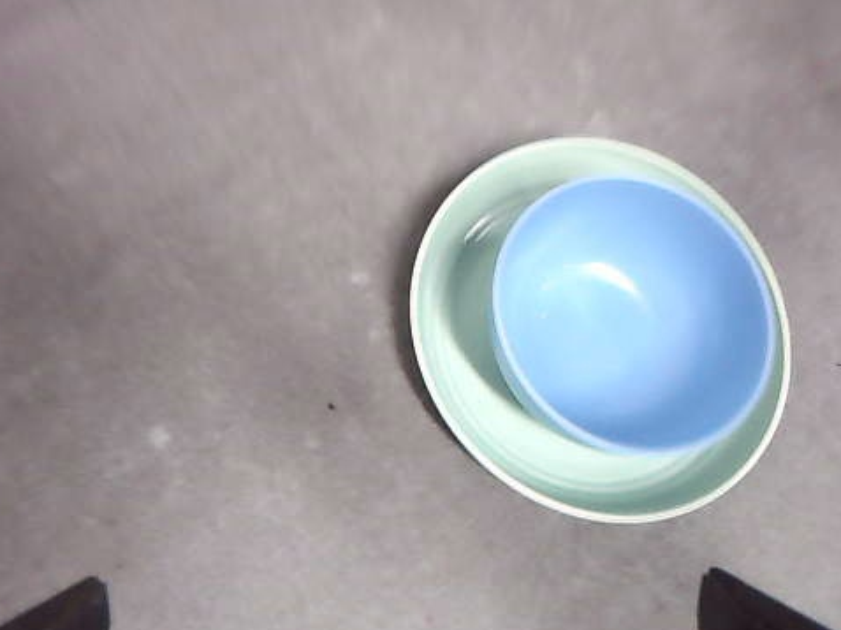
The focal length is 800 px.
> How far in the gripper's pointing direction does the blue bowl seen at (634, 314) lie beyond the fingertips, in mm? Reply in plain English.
311 mm or so.
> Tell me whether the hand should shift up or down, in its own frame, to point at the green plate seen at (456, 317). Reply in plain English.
Move down.
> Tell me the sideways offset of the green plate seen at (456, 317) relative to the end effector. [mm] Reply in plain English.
Probably 24 mm right.
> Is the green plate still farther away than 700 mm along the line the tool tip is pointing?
no
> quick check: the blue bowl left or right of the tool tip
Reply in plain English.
That's right.
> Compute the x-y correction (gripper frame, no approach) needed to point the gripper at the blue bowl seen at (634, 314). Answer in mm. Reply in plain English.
Move 120 mm right and 33 mm down.
